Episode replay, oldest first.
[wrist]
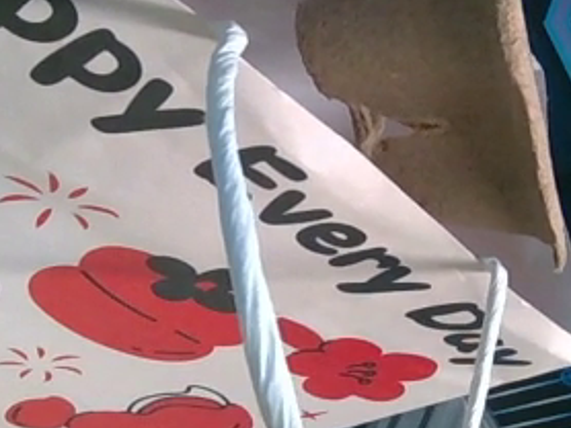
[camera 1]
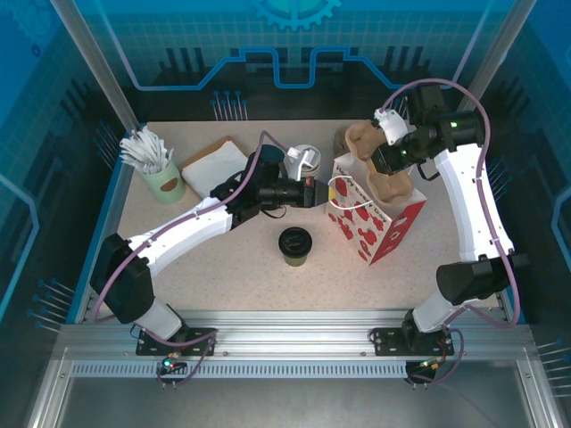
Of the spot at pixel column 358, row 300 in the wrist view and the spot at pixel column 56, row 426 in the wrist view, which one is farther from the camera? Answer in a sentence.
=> That's the spot at pixel column 56, row 426 in the wrist view.
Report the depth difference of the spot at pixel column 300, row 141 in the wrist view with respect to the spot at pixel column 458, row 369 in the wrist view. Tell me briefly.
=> Around -6.8 cm, I think.
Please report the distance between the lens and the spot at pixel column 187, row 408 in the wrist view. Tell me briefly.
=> Somewhere near 23.8 cm.
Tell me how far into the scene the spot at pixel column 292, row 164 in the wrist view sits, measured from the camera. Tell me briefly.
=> 14.2 cm.
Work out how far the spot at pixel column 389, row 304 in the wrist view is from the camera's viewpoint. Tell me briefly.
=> I'd estimate 18.1 cm.
